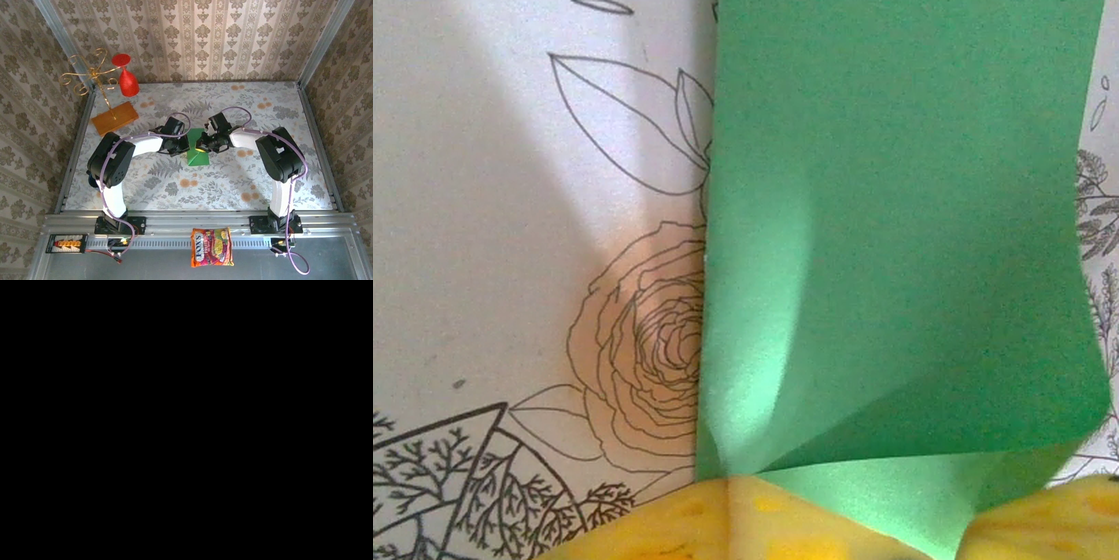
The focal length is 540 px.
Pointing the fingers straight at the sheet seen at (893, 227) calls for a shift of 3.0 cm to the right and 4.3 cm up.
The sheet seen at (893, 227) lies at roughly 9.7 cm from the camera.
